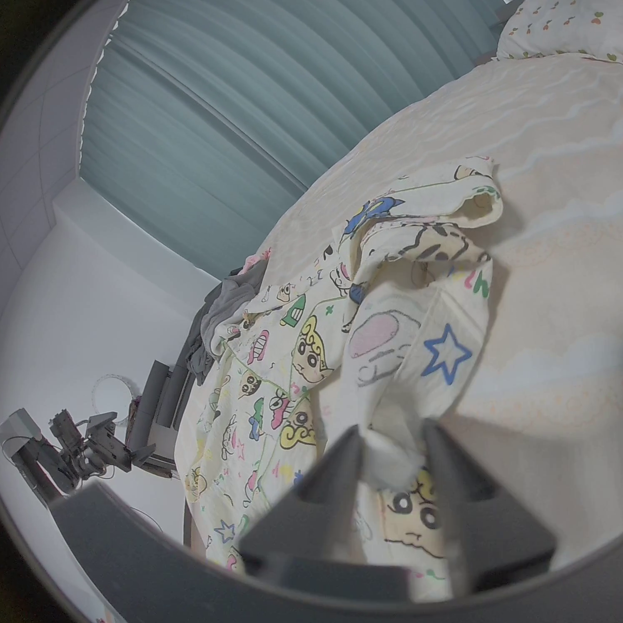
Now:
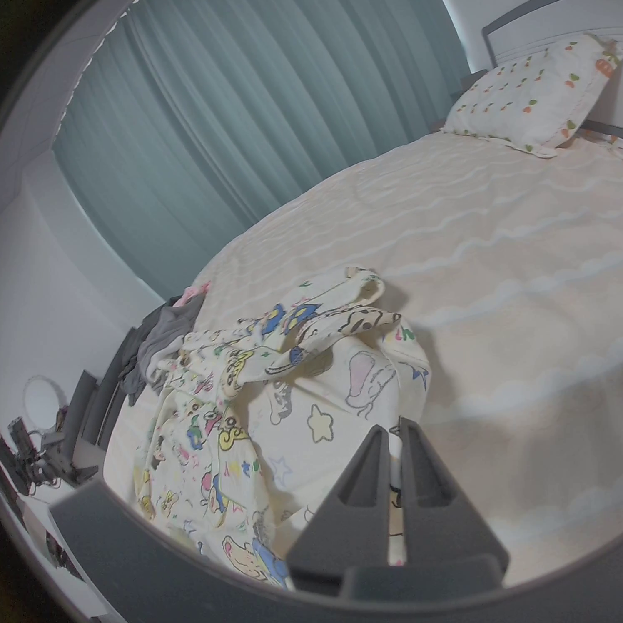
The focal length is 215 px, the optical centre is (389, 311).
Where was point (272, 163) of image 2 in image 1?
[313, 128]
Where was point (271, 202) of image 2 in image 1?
[319, 168]
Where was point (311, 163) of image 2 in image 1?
[356, 121]
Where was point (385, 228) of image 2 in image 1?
[492, 127]
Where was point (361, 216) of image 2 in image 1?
[447, 130]
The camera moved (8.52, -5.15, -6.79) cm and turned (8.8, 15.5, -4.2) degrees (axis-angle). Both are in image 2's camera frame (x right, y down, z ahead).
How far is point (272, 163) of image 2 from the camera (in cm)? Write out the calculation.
Match in image 1: (313, 128)
Lens distortion: too large to triangulate
Depth by eye ≈ 110.6 cm
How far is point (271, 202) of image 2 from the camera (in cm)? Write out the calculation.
Match in image 1: (319, 168)
Lens distortion: too large to triangulate
Depth by eye ≈ 129.0 cm
